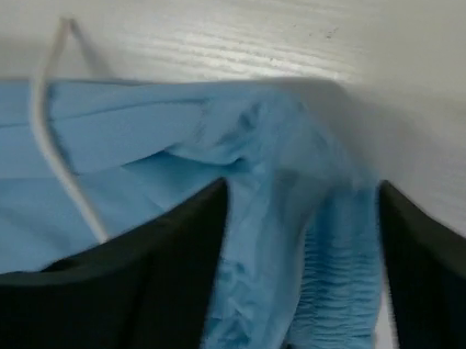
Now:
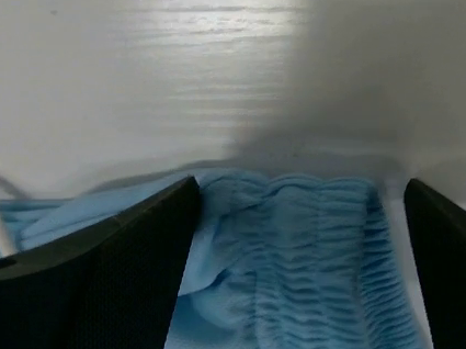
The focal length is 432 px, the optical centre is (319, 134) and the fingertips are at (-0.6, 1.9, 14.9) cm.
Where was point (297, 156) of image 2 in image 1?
[329, 38]
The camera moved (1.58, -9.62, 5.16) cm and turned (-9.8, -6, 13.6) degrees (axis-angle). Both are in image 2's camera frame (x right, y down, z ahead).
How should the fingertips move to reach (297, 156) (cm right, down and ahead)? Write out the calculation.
Match in image 1: (329, 38)
Lens distortion: small
Corrected for the turn = (329, 38) rotated by (9.8, 6, -13.6) degrees = (343, -49)
Shift in y = -49 - 156 = -205 px
Pixels from centre = -49 - 134 = -183 px
Depth = (focal length × move down - pixels from centre × move ahead) / shift = (432 × (-9.62) - (-183) × 5.16) / (-205) = (-4155.84 - (-944.28)) / (-205) = -3211.56 / (-205) = 15.7 cm
Right of the camera = (x - centre x) × depth / focal length = (297 - 319) × 15.7 / 432 = -0.8 cm
Down from the camera = (y - centre y) × depth / focal length = (156 - 134) × 15.7 / 432 = 0.8 cm
Offset = (right, down, depth) - fingertips = (-0.8, 0.8, 15.7) - (-0.6, 1.9, 14.9) = (-0.2, -1.1, 0.8) cm
Would closing now pinch that exact spot? maybe
